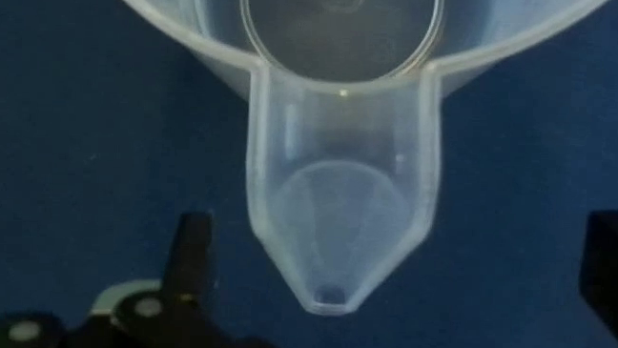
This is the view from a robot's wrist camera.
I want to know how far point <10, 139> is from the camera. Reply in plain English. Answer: Point <10, 139> sits about 23.9 cm away.
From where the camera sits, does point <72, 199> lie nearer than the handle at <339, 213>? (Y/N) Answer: N
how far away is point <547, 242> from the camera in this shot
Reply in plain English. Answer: It's about 24.5 cm away.
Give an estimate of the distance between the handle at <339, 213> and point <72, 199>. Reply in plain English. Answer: Roughly 13.5 cm in a straight line.
